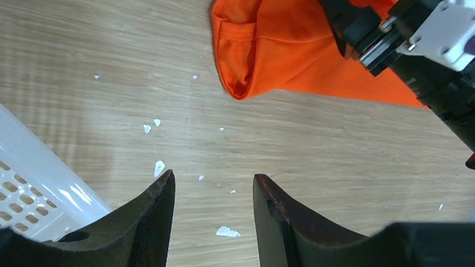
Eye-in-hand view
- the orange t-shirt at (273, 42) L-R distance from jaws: right 5 cm
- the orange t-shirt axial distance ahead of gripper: 15 cm
